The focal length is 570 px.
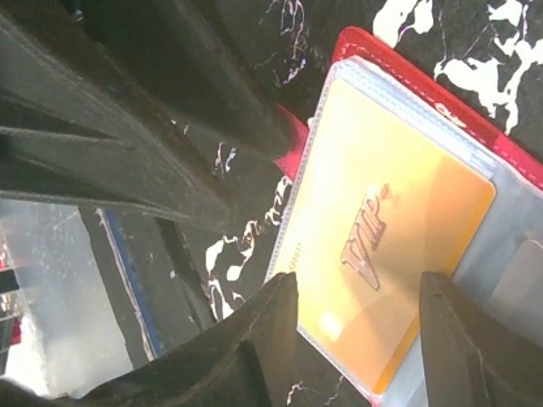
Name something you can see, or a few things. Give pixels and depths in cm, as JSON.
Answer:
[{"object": "orange credit card", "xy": [385, 231], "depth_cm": 15.6}]

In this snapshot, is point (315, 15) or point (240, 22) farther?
point (240, 22)

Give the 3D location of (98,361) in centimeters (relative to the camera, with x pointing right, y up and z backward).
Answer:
(-14.1, -13.2, -49.6)

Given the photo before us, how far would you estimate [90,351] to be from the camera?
51.2 cm

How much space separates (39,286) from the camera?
65.4 centimetres

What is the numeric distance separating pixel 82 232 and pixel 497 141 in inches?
15.08

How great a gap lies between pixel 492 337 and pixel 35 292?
0.67 meters

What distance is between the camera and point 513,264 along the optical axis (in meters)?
0.12

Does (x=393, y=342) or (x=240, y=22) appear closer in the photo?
(x=393, y=342)

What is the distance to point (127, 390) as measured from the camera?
0.08 meters

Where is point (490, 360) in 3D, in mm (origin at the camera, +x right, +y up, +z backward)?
(32, -23, -78)

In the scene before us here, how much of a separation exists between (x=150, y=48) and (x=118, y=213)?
0.22 meters

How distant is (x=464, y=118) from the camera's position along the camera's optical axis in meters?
0.13

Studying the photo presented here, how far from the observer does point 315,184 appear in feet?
0.58

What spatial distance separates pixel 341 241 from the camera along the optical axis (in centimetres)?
17.1

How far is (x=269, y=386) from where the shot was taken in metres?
0.10

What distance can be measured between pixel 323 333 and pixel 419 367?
0.04 metres

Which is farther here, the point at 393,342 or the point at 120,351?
the point at 120,351
